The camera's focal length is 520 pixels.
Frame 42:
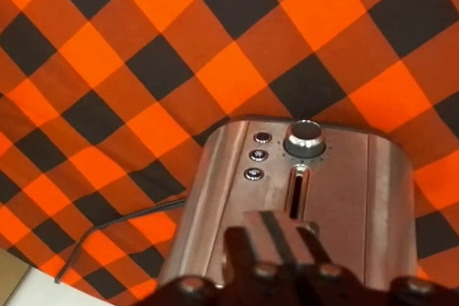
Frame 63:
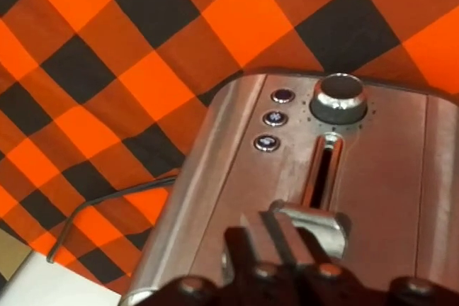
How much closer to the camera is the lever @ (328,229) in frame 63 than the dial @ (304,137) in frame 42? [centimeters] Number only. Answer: 14.0
